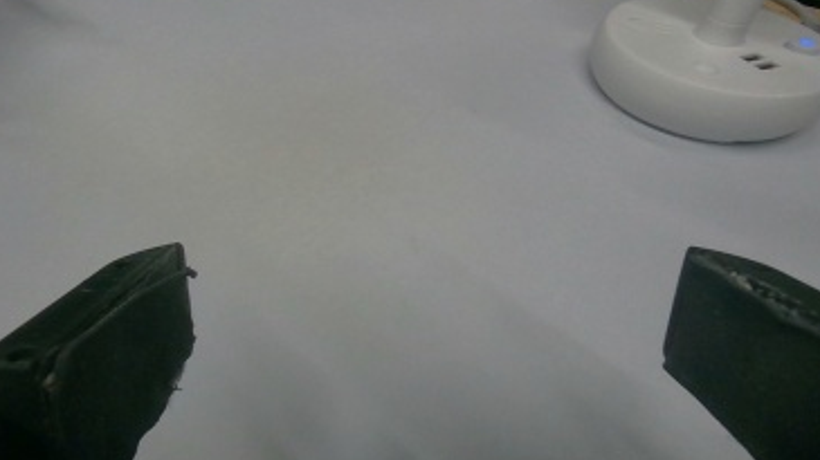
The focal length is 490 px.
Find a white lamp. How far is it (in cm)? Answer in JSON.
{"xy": [708, 66], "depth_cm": 23.7}
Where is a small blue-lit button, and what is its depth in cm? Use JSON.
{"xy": [805, 46], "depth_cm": 24.7}
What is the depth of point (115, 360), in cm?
6.6
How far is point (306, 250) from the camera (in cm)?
19.4
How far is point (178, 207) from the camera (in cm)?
20.9
